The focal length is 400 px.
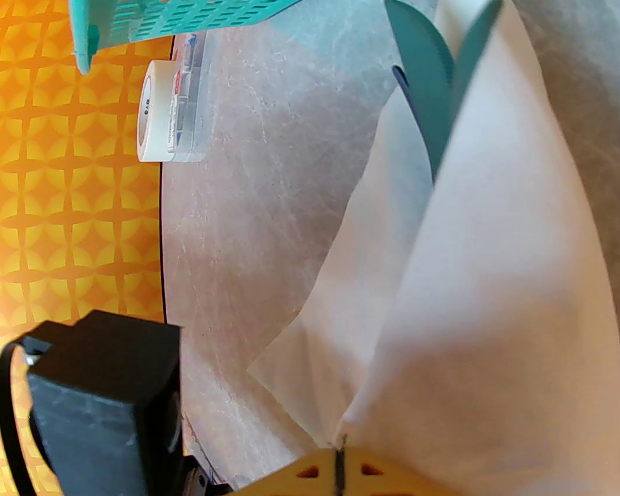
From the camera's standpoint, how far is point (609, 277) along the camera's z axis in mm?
68

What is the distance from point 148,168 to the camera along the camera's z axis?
0.517 metres

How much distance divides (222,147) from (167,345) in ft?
0.644

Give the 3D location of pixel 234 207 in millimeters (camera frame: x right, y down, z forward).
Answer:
(-48, -26, 250)

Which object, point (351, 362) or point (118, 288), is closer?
point (351, 362)

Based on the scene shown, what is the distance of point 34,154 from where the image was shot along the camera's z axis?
1.385 ft

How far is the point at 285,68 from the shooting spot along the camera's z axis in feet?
0.611

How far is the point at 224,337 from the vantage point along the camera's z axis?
285 mm

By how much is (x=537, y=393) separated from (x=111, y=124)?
22.19 inches

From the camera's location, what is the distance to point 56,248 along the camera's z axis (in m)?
0.455

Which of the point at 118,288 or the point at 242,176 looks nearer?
the point at 242,176

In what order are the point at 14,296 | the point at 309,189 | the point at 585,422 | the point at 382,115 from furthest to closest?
the point at 14,296 > the point at 309,189 > the point at 382,115 > the point at 585,422

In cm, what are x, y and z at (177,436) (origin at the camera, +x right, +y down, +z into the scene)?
(-3.7, 5.0, 9.3)

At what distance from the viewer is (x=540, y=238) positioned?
72 millimetres

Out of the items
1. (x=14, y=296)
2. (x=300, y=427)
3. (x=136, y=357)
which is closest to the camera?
(x=136, y=357)

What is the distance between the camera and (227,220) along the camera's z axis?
26.1 centimetres

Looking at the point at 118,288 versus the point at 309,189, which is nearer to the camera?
the point at 309,189

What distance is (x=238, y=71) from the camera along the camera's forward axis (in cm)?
24.2

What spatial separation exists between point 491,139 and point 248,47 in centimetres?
20.0

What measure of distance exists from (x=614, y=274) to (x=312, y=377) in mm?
138

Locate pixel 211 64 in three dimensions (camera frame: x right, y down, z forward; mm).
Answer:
(-83, -152, 294)
